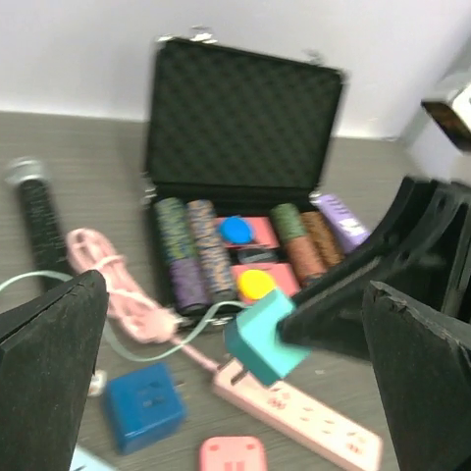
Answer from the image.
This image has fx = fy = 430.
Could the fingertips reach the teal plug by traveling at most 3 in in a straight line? No.
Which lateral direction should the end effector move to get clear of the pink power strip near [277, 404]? left
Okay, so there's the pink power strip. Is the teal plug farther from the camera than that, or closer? closer
